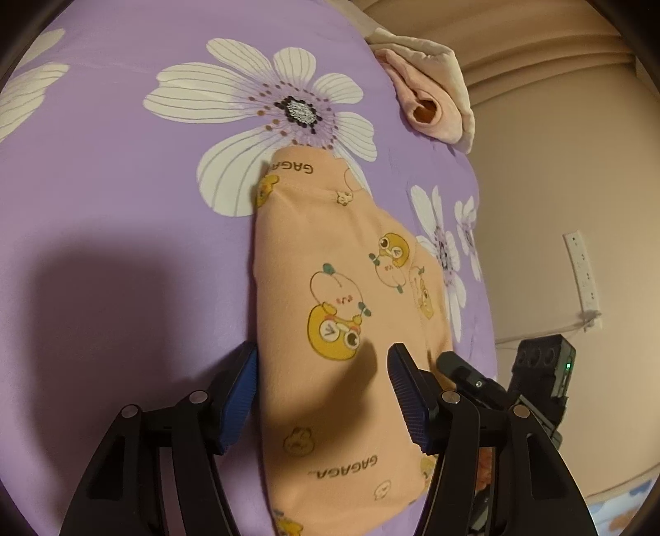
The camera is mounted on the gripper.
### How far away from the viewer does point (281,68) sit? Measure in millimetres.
Roughly 189mm from the viewpoint.

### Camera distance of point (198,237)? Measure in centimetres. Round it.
Close to 11cm.

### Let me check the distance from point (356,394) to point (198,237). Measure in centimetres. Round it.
Approximately 11cm.

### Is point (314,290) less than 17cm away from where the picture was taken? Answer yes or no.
yes

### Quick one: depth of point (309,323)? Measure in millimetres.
It's about 113mm away.

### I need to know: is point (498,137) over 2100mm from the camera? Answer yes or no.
no

